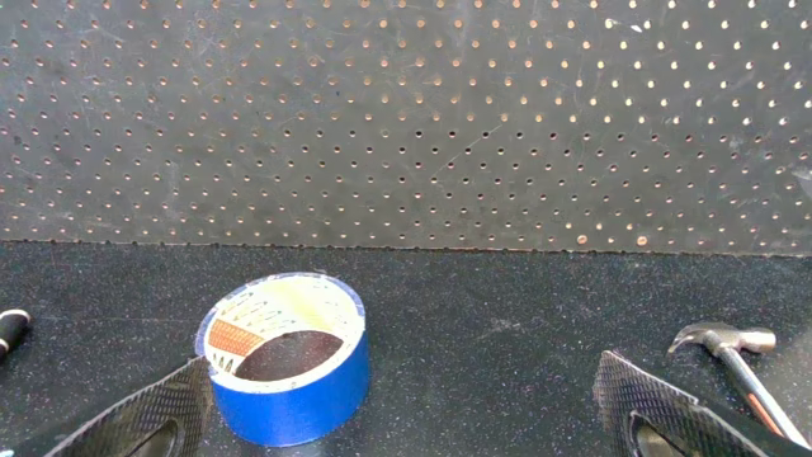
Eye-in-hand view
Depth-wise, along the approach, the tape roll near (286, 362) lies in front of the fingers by 12.2 cm.
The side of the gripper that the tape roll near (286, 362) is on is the left.
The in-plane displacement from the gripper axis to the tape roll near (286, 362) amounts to 7.9 cm to the left and 12.8 cm down.
